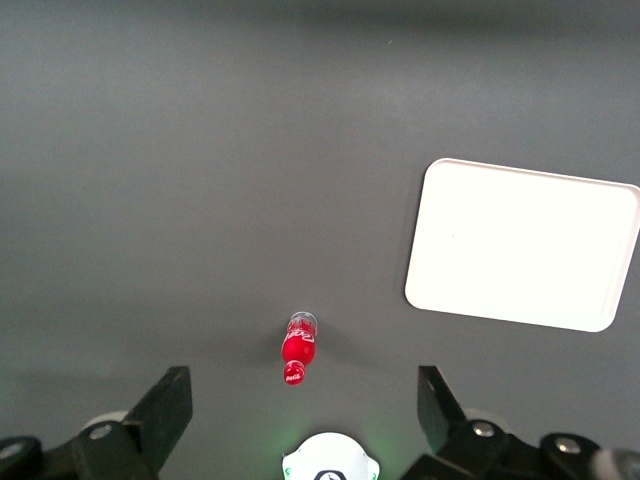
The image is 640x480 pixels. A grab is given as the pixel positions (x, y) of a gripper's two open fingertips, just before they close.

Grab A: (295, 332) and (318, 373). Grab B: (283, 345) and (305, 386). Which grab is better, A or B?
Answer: B

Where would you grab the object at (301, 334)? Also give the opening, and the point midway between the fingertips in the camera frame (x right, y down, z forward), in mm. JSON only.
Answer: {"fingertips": [[280, 357], [313, 363]], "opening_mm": 48, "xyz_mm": [-40, 172, 550]}

